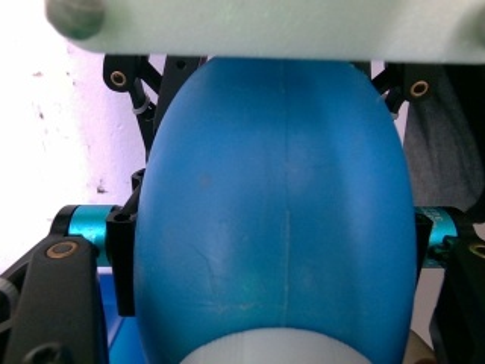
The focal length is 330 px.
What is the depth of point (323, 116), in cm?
6.7
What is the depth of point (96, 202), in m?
0.289
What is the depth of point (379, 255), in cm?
6.2
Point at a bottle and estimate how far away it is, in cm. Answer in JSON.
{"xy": [274, 205], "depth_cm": 6.3}
